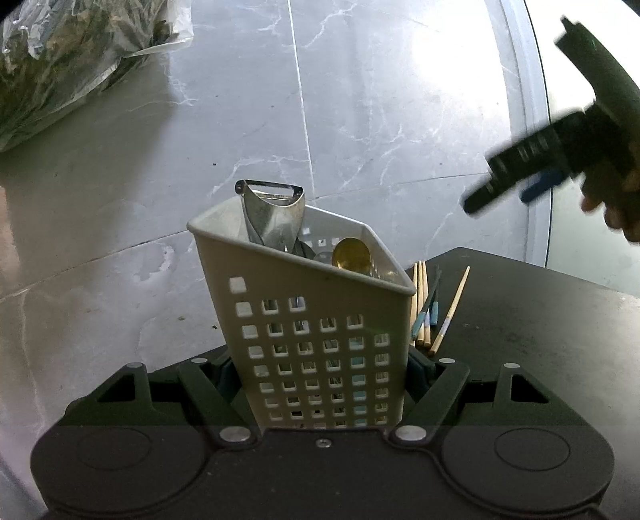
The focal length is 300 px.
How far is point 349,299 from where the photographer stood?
3.77 inches

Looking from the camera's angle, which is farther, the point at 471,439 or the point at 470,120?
the point at 470,120

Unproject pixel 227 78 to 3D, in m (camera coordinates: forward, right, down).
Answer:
(0.259, -0.103, -0.207)

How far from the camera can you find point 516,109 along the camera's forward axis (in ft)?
1.999

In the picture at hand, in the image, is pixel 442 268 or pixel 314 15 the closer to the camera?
pixel 314 15

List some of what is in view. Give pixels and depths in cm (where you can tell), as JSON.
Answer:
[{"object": "plastic bag", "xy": [72, 60]}, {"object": "dark table", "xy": [540, 328], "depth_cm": 27.1}, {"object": "brass spoon", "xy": [352, 254], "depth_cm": 18.5}, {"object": "metal peeler", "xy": [272, 216], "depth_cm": 16.7}]

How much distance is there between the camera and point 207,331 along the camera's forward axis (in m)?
0.320

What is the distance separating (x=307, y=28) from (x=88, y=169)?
305 mm

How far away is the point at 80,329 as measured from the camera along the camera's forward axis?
233 millimetres

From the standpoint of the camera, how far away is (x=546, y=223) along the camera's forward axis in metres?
0.736

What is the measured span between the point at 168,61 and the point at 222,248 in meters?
0.276

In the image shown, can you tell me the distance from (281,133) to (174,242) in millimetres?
167

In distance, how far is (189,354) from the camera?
312 mm

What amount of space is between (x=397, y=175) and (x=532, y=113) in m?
0.633

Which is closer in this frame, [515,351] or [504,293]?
[515,351]

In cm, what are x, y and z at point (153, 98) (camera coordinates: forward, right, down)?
(22.4, -16.9, -17.3)

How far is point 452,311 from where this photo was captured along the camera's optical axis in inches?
13.30

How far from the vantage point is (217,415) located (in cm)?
6.6
